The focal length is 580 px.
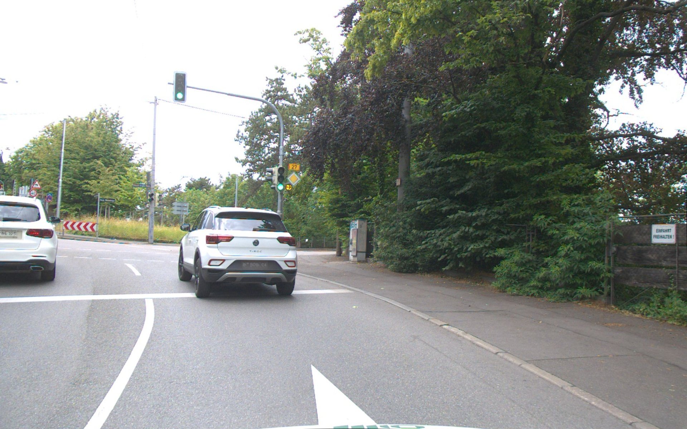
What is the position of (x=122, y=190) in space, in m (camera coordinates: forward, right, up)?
(50.45, -19.77, 1.68)

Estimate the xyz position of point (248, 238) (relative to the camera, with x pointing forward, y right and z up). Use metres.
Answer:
(9.43, -1.65, -0.43)

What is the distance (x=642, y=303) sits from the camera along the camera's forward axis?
384 inches

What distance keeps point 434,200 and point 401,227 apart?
2.43 meters

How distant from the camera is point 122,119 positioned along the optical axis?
55.7 meters

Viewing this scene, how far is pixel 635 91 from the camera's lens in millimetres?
23509

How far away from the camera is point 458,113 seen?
41.3 feet

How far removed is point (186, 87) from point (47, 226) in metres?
10.0

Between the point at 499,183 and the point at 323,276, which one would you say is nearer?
the point at 499,183

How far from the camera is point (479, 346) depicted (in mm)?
6819

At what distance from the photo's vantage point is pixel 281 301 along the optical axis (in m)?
9.90

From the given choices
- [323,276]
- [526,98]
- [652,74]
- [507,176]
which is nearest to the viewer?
[526,98]

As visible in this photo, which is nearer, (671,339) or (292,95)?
(671,339)

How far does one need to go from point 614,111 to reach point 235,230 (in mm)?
18346

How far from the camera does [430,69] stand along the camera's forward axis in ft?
39.9

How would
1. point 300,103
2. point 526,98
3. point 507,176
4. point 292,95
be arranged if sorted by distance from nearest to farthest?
point 526,98 → point 507,176 → point 300,103 → point 292,95

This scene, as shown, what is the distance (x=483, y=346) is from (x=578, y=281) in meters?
4.58

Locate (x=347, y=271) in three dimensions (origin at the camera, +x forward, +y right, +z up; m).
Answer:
(15.95, -0.05, -1.60)

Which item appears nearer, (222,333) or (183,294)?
(222,333)

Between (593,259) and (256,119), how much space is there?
4831 cm

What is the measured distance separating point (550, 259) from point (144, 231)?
1307 inches

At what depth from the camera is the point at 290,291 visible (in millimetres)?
10364

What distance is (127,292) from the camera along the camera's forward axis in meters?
10.6
